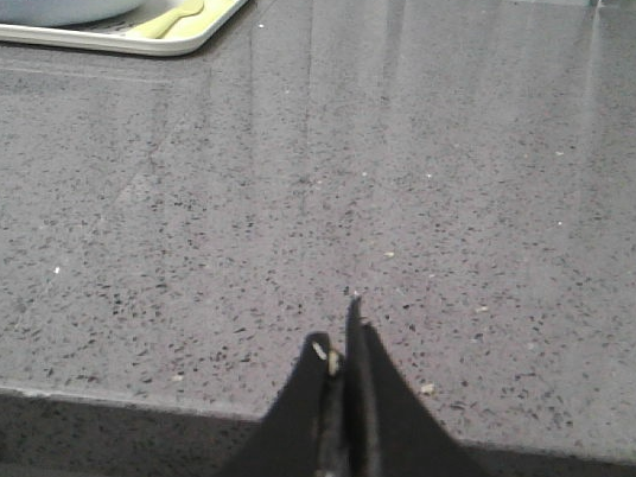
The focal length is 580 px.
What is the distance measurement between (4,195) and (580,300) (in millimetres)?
254

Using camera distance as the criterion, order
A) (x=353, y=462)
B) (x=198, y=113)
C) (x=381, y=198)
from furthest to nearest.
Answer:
(x=198, y=113) → (x=381, y=198) → (x=353, y=462)

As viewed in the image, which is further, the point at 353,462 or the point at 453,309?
the point at 453,309

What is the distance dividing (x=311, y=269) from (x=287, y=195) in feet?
0.196

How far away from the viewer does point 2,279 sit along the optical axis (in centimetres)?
22.4

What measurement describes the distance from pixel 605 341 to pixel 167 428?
153 mm

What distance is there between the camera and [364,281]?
0.232m

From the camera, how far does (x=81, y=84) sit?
0.387 m

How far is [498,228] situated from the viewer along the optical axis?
27.0cm

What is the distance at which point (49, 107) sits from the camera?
0.353 metres

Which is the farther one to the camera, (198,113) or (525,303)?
(198,113)

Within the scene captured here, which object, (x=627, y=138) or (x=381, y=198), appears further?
(x=627, y=138)

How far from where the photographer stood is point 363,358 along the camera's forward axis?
0.099 meters

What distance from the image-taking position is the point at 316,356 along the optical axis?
10.1 cm

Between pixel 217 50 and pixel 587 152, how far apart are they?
288mm

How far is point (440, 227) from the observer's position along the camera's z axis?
0.268m

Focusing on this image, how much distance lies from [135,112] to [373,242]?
7.28 inches

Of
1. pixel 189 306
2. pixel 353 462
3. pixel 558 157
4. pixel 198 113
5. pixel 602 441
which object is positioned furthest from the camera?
pixel 198 113

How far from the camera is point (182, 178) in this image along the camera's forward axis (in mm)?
294

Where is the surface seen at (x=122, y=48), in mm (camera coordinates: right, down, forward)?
(-145, -141, 435)

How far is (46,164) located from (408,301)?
0.196m

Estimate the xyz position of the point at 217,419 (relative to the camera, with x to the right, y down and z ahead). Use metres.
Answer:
(-0.030, 0.054, 0.179)

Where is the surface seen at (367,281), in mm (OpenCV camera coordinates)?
(20, 17, 232)
